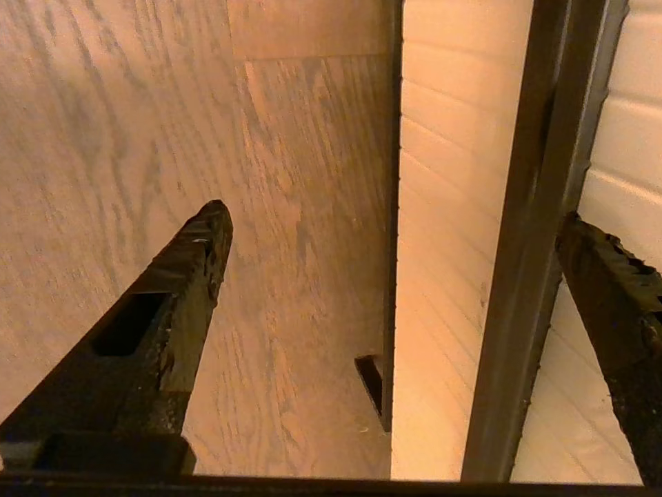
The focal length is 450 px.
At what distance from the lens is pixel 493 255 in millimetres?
200

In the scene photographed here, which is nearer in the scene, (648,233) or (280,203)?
(648,233)

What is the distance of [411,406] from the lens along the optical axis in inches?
13.92

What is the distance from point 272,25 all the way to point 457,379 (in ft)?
0.956

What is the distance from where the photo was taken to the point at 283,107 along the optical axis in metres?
0.377

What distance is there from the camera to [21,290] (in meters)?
0.387

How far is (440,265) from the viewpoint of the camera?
0.257m

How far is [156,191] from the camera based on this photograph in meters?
0.381

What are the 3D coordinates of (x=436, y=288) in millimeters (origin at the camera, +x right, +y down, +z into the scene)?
(64, 24, 269)

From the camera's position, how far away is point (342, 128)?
0.400 metres

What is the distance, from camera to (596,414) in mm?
142

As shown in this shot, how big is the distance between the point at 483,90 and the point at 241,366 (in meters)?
0.403

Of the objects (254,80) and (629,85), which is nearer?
(629,85)

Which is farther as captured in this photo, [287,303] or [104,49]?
[287,303]

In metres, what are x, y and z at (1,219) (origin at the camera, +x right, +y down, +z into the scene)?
(-0.257, -0.023, 0.357)

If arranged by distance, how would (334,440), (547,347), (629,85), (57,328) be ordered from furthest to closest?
(334,440) > (57,328) > (547,347) > (629,85)

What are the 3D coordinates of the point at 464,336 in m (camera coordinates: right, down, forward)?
(0.074, 0.049, 0.242)

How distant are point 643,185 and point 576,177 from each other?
20 mm

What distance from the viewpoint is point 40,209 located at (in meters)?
0.362

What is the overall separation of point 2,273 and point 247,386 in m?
0.258

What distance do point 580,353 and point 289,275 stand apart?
335 millimetres

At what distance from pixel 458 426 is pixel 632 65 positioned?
0.223 metres

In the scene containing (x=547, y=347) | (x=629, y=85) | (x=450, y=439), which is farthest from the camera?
(x=450, y=439)
